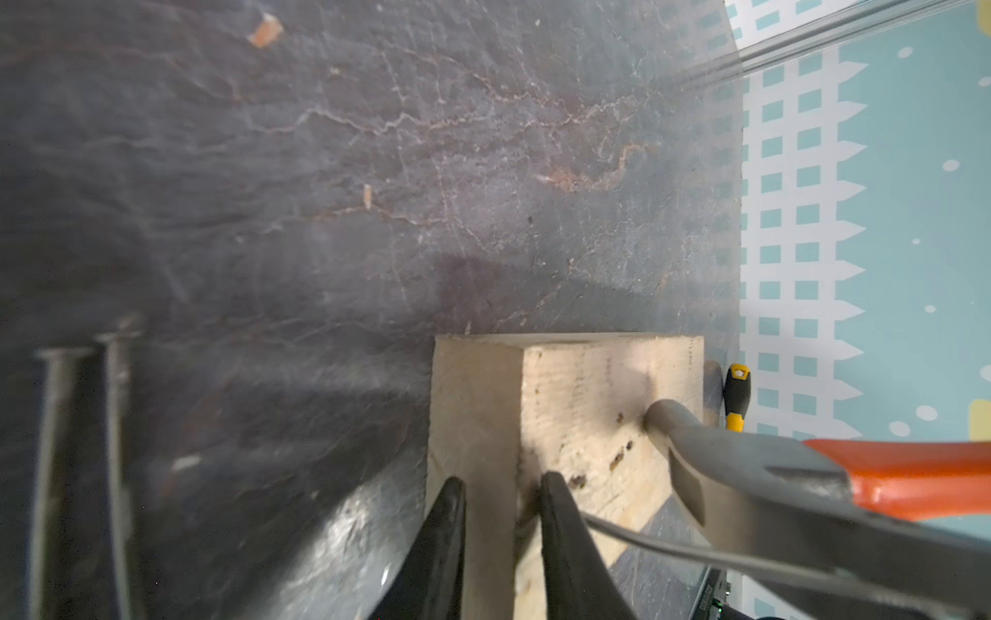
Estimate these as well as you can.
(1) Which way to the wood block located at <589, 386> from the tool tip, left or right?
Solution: right
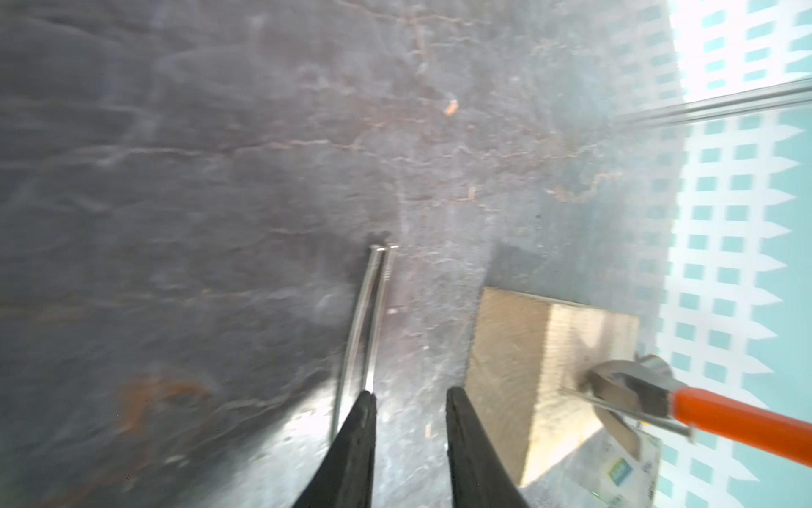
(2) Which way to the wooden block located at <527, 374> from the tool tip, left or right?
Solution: right
